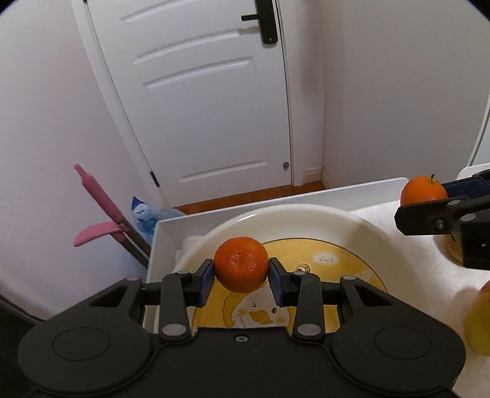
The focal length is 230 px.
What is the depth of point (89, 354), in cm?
4.2
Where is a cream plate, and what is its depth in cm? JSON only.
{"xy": [361, 228], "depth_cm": 17.6}
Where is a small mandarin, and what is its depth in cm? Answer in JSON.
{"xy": [240, 264], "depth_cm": 13.6}
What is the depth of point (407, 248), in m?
0.183
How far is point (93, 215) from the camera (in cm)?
71.2
